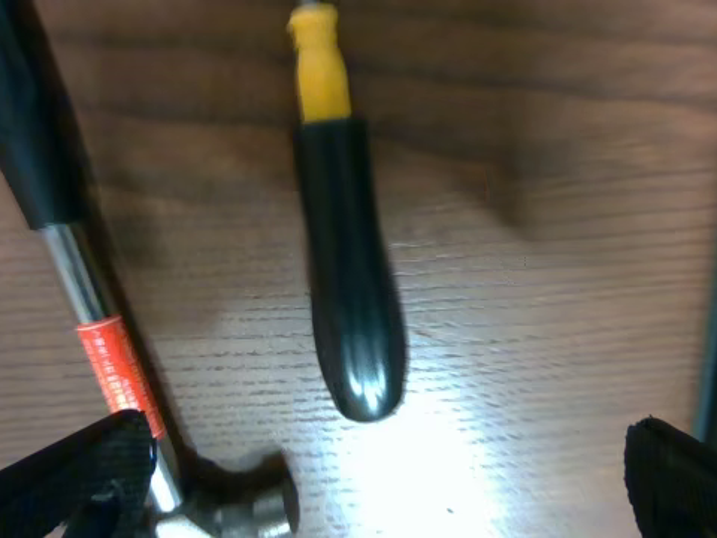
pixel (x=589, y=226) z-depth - 13.3 cm
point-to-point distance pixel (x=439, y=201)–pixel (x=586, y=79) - 5.0 cm
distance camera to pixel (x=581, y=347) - 14.2 cm
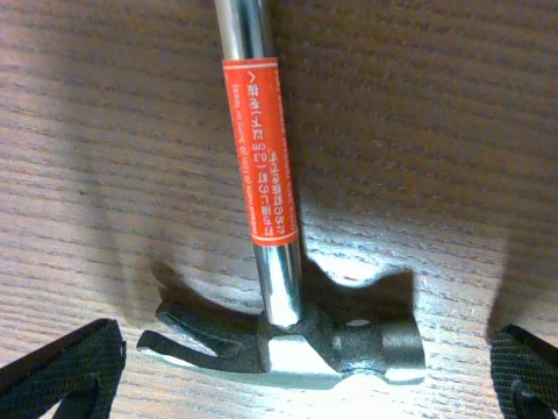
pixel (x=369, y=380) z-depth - 10.6 cm
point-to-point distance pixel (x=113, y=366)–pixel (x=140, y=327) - 1.4 cm
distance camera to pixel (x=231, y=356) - 9.6 cm
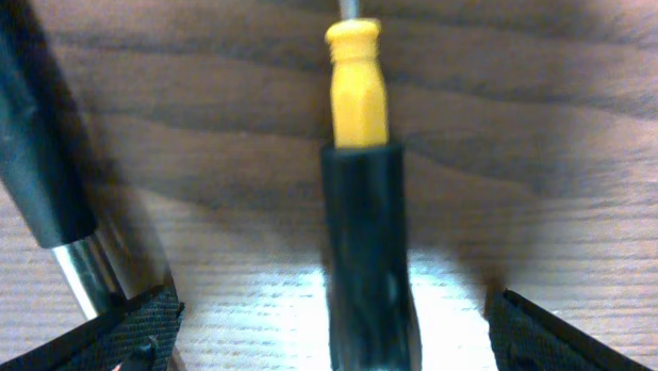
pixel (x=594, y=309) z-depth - 9.7 cm
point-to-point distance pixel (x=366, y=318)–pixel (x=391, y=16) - 6.8 cm
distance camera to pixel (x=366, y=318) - 7.7 cm
